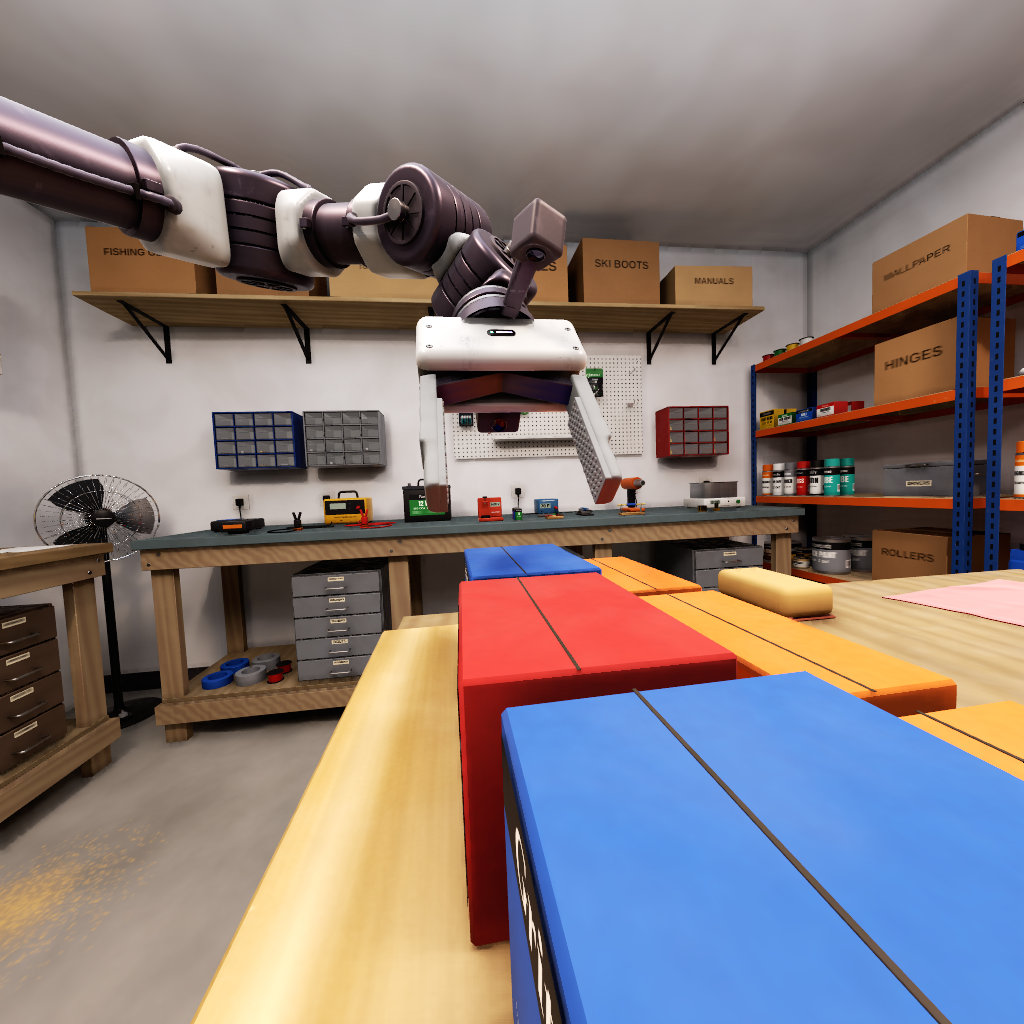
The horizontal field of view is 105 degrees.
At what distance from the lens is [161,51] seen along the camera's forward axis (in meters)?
1.315

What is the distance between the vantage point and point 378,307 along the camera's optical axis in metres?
2.033

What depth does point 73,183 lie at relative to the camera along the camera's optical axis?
29.3 cm

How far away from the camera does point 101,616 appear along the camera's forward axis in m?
2.186

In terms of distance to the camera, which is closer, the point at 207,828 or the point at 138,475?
the point at 207,828

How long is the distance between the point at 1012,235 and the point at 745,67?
1.276m

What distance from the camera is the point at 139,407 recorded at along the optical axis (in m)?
2.160

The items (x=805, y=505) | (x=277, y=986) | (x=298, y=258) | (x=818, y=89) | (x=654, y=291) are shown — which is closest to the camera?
(x=277, y=986)

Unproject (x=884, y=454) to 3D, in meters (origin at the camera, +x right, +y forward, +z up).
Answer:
(2.096, 2.207, 0.324)

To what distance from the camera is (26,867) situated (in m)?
1.149

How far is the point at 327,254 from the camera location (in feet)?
1.287

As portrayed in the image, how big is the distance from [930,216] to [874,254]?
0.267 m

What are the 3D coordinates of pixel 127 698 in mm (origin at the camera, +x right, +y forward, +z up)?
(-2091, 2133, -1014)

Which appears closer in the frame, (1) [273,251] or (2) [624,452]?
(1) [273,251]

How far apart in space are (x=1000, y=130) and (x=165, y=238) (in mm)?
3091

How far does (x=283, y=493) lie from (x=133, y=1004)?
1.923 m

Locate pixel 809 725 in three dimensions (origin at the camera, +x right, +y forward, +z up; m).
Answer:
(0.056, 0.073, -0.040)

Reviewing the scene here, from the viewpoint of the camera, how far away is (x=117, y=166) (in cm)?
30.8

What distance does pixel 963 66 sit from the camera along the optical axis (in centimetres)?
146.5

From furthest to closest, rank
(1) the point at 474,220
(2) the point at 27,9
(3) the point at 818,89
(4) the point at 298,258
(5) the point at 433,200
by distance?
1. (3) the point at 818,89
2. (2) the point at 27,9
3. (4) the point at 298,258
4. (1) the point at 474,220
5. (5) the point at 433,200

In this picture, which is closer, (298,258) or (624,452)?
(298,258)

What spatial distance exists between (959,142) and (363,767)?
3227mm

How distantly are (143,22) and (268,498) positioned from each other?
1.808 metres
